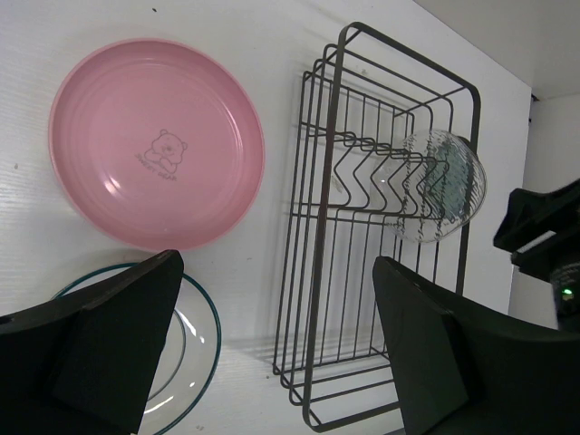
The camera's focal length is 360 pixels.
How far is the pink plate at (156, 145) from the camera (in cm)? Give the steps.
True size ≈ 19.5 cm
Edge pixels: (51, 152), (262, 136)
Size in pixels = √((262 - 51)² + (152 - 136)²) = 212 px
Distance from the camera = focal length · true size / size in pixels = 360 · 19.5 / 212 = 33.1 cm
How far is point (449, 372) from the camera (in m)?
0.079
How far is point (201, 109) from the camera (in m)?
0.367
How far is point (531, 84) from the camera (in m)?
0.783
